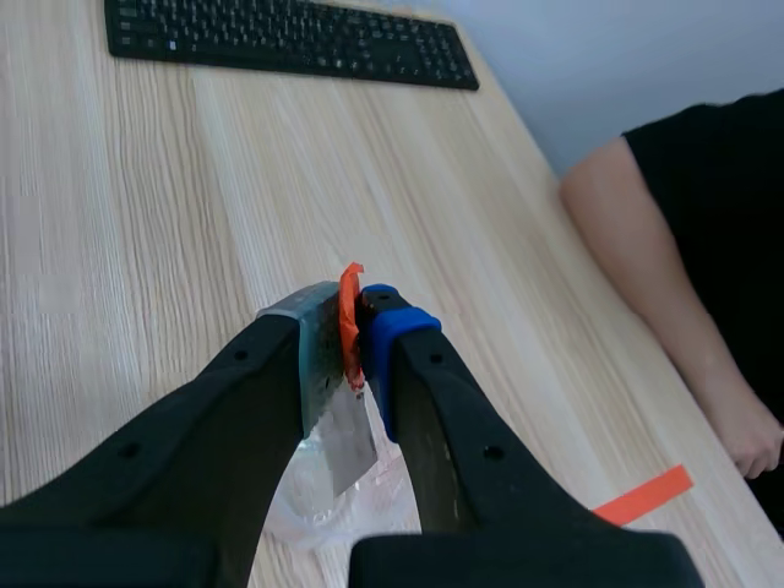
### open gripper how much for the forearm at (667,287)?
7.0 centimetres

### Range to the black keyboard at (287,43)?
52.5 centimetres

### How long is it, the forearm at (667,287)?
28.8 centimetres

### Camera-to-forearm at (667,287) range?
49.4 centimetres

